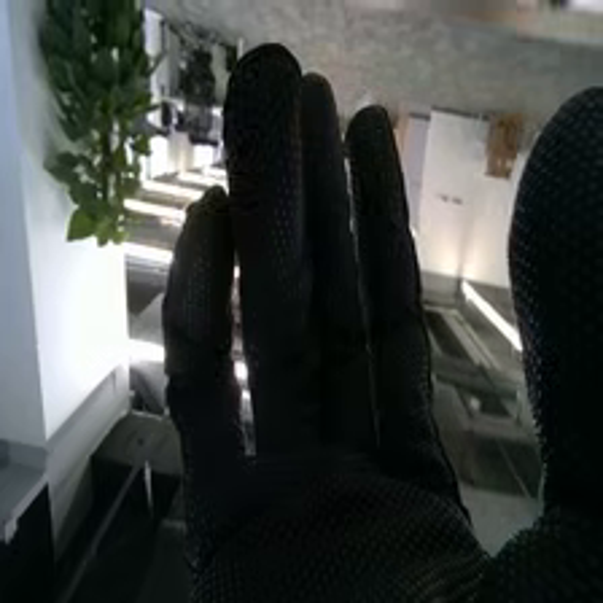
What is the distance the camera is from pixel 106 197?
224.3cm

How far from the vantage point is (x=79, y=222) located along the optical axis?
87.28 inches

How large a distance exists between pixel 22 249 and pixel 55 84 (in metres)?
0.645

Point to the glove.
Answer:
(324, 405)

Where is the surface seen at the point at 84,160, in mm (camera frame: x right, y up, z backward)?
(-1556, 554, -2139)

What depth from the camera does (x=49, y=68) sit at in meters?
1.953

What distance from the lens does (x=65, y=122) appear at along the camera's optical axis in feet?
6.722

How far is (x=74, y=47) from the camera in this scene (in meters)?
1.922

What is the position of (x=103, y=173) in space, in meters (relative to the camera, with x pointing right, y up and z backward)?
(-1.456, 0.512, -2.192)

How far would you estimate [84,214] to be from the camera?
2.211 m

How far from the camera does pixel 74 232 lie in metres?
2.213

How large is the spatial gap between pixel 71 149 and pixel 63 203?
0.232m

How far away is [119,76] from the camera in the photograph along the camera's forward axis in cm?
206.0
